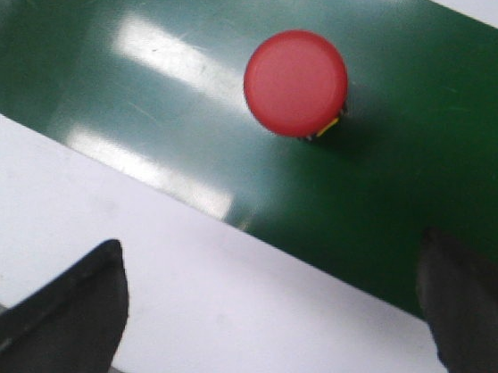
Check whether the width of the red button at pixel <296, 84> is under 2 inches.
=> Yes
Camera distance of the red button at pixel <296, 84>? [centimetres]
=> 12.3 centimetres
